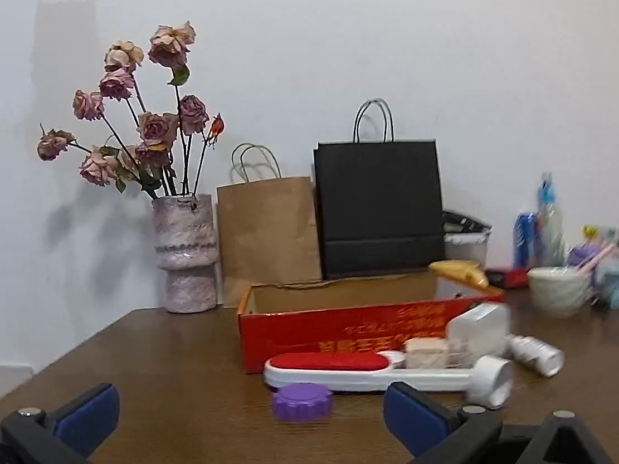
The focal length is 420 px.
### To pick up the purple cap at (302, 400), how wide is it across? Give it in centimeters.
5 cm

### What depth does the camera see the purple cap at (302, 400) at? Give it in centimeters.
35 cm

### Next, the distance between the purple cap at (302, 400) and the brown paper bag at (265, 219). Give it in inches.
22 in

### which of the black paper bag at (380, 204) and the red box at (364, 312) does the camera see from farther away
the black paper bag

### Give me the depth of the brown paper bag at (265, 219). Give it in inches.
34 in

